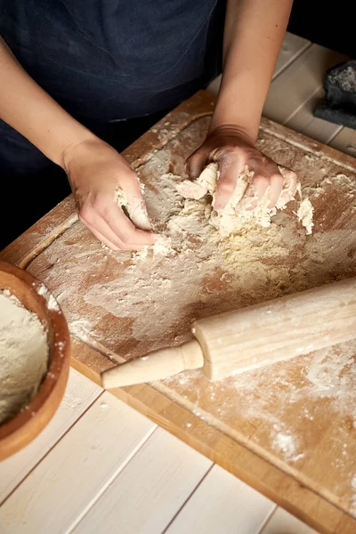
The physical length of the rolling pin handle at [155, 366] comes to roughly 111mm.
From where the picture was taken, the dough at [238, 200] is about 1124mm away.
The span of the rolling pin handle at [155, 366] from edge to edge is 30mm.
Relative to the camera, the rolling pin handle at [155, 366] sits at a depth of 970mm.
